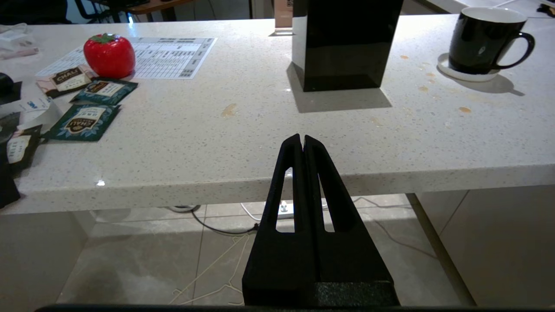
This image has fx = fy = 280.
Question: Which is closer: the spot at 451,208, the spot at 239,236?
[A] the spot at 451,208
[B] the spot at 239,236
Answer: [A]

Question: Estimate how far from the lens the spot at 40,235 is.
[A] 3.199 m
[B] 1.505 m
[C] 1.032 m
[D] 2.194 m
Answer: [C]

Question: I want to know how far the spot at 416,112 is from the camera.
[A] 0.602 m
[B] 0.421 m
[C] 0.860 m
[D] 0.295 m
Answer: [B]

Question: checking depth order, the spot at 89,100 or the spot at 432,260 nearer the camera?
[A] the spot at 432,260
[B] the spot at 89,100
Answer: [B]

